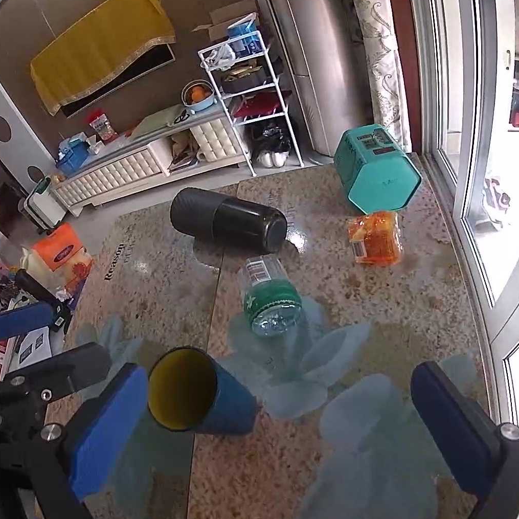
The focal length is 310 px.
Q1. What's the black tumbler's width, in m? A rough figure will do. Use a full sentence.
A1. The real-world width of the black tumbler is close to 0.07 m.

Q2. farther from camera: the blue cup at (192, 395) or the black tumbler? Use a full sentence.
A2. For the blue cup at (192, 395) versus the black tumbler, the deeper object is the black tumbler.

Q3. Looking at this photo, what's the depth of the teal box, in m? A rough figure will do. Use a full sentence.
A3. The z-distance from the camera to the teal box is 0.38 m.

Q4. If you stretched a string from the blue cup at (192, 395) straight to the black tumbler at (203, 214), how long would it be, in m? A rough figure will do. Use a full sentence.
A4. The direct distance between the blue cup at (192, 395) and the black tumbler at (203, 214) works out to 0.25 m.

